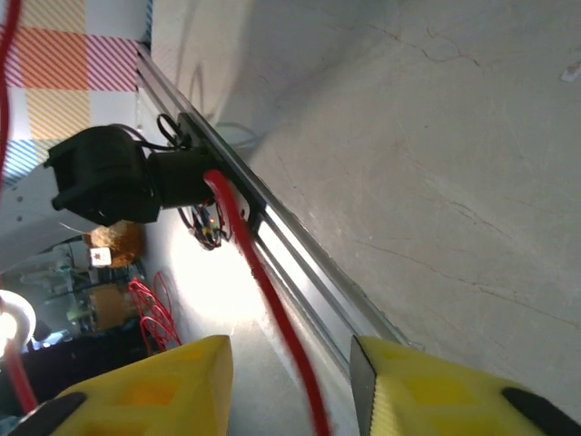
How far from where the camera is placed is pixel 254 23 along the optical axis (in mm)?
302

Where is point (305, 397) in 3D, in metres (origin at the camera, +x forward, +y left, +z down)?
(0.332, -0.018, 0.166)

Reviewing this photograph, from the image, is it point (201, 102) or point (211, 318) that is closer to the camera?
point (201, 102)

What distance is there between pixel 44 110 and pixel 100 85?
0.09 metres

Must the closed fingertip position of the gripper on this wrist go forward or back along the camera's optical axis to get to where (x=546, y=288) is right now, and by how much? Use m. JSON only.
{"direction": "forward", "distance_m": 0.063}

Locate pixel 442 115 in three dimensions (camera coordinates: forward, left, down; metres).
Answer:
(0.182, -0.080, -0.053)

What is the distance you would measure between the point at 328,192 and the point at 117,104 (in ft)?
1.70

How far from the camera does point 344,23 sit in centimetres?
22.4

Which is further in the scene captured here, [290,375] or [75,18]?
[75,18]

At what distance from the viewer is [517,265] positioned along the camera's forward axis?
164 millimetres

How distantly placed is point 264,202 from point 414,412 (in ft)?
0.93

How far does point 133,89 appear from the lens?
0.62 meters

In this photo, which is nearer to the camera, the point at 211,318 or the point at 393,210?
the point at 393,210

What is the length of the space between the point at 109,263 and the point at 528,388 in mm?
689

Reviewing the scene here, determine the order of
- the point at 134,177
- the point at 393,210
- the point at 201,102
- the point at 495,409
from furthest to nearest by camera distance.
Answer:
the point at 201,102 > the point at 134,177 > the point at 393,210 > the point at 495,409

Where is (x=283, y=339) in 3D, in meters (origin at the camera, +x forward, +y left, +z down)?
(0.347, 0.002, 0.117)

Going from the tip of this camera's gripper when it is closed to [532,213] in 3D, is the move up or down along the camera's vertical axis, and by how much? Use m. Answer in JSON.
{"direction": "up", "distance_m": 0.038}

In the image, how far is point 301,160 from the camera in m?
0.28

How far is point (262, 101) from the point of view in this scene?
12.27 inches

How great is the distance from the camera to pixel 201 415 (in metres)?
0.07

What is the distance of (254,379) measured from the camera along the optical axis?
1.359ft

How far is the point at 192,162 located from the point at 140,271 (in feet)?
1.68

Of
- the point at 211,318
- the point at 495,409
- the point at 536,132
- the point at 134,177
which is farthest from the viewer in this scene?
the point at 211,318

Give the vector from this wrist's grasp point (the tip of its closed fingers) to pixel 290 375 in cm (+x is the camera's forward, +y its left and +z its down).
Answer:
(25.4, -0.3, 11.7)

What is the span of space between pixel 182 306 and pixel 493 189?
53.1cm

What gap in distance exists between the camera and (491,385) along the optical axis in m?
0.07

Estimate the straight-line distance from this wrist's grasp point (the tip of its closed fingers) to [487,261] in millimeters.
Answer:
129
